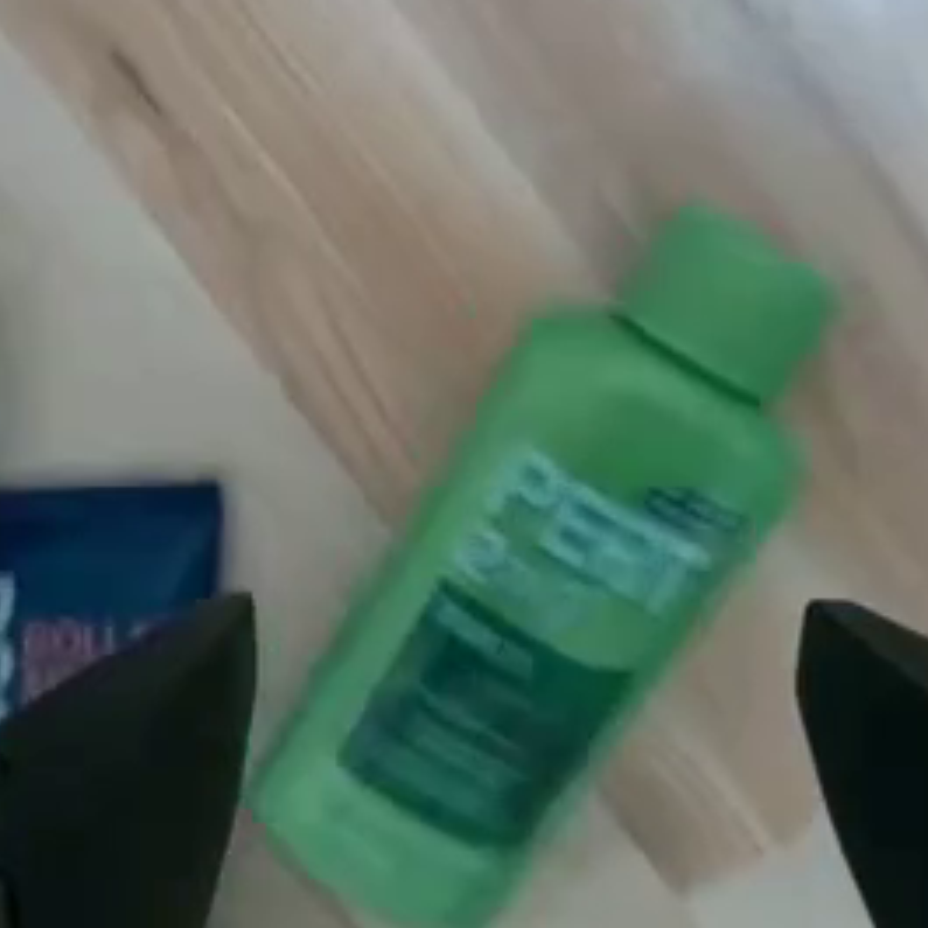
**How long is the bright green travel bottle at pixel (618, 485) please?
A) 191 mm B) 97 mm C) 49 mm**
B

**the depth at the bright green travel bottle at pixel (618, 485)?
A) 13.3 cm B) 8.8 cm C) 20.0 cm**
A

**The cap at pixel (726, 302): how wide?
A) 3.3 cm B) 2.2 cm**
B

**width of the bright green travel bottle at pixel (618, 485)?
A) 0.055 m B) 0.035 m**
B

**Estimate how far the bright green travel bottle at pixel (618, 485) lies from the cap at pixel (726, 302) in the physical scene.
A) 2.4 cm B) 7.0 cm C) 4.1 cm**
A

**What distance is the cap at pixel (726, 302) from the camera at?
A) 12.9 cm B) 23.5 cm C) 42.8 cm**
A

